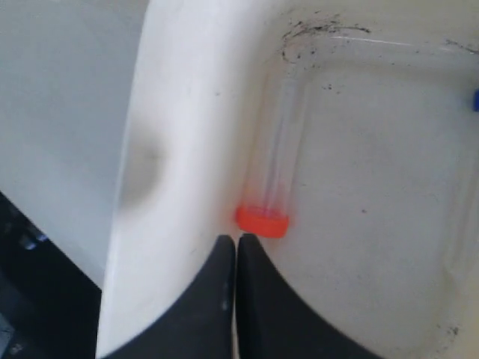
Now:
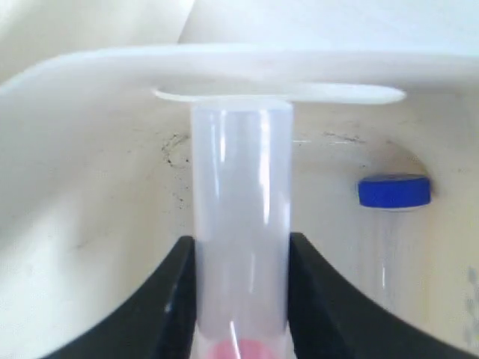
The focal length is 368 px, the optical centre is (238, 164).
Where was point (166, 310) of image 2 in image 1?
on the gripper
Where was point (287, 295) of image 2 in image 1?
on the gripper
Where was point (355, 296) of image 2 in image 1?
on the gripper
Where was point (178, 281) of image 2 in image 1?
on the gripper
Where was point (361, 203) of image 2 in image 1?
[463, 105]
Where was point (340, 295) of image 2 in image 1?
on the gripper
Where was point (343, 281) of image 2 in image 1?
on the gripper
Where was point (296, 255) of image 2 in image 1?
on the gripper
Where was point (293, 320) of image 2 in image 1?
on the gripper
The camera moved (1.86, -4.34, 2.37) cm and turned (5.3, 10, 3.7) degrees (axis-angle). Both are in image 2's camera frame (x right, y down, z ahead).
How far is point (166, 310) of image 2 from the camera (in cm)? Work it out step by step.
Match in image 1: it moves with the camera, so can't triangulate
Estimated depth ≈ 7.8 cm
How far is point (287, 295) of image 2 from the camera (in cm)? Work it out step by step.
Match in image 1: it moves with the camera, so can't triangulate
Estimated depth ≈ 11.2 cm
